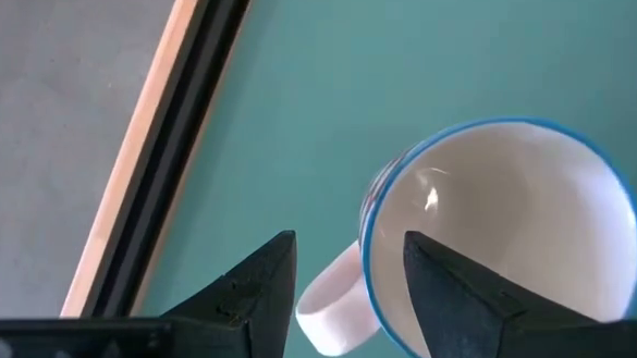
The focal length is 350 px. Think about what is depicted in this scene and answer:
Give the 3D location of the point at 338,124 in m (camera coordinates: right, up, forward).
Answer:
(0.011, 0.031, 0.205)

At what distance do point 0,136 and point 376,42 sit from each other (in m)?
1.299

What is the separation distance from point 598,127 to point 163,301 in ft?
0.902

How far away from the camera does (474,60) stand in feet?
0.651

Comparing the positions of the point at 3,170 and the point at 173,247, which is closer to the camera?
the point at 173,247

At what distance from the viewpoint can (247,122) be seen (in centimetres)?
20.8

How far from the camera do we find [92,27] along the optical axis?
1.012 m

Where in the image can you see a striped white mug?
(513, 235)

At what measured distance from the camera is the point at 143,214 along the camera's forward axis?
0.207m

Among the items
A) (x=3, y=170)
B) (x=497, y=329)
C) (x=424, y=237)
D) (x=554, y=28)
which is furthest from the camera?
(x=3, y=170)

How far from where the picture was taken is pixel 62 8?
3.325ft

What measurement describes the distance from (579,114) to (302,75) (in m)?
0.158

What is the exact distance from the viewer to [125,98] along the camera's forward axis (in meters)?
1.015

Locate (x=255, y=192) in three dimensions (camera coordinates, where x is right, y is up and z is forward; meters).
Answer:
(-0.037, -0.008, 0.210)

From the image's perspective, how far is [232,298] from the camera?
63mm

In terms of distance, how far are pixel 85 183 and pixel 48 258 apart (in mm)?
272

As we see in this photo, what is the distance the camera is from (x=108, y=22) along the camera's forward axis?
1.007 m
